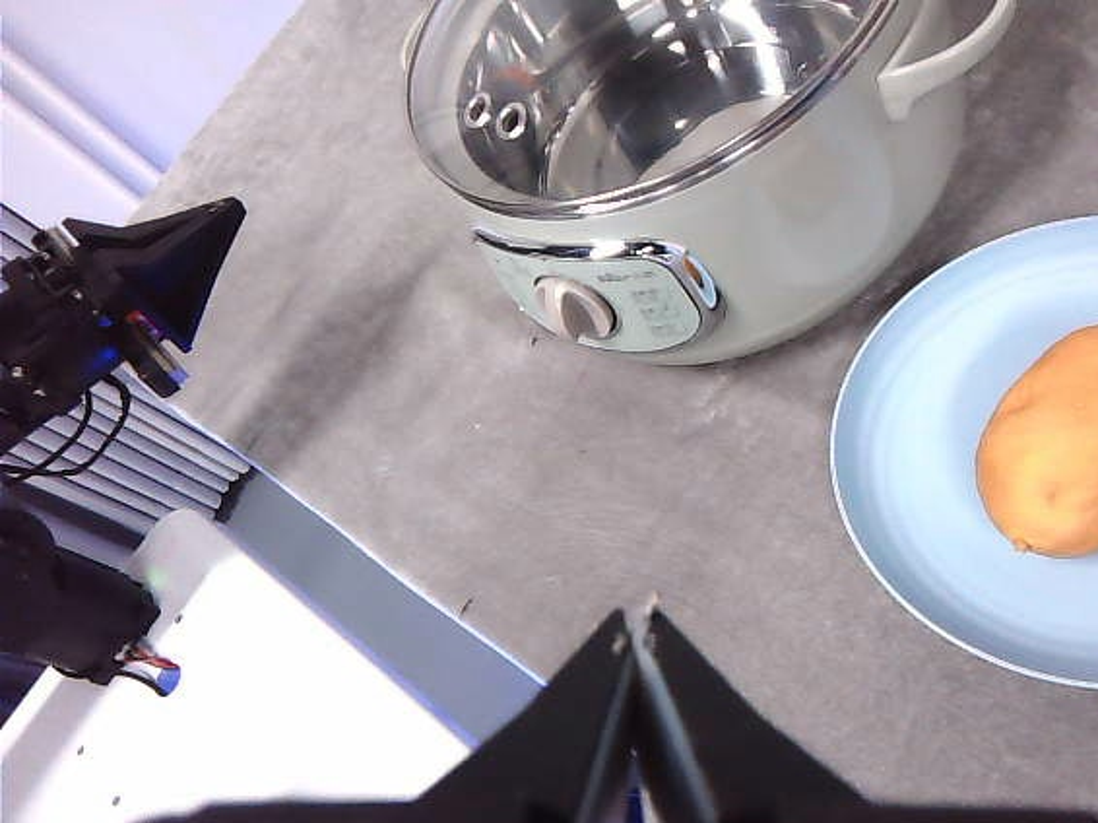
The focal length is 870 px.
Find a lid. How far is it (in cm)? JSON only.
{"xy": [643, 88], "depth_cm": 50.4}
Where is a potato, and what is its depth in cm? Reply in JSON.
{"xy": [1087, 437], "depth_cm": 30.6}
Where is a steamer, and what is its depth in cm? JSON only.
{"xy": [716, 214], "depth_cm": 34.4}
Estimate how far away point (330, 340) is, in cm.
58.9
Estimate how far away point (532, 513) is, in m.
0.463
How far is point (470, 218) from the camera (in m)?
0.399
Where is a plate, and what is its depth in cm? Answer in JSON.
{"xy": [934, 525], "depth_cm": 36.9}
